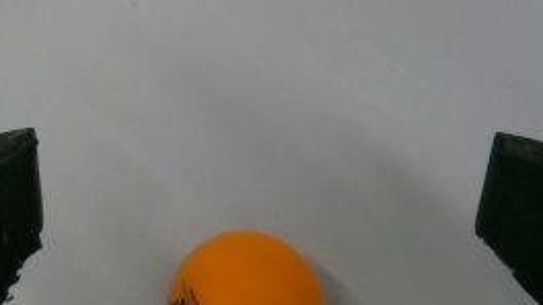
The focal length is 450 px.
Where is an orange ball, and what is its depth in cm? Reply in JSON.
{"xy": [245, 297], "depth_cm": 10.1}
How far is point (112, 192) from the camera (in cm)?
15.4
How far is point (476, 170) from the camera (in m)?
0.16
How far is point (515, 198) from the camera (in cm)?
7.5
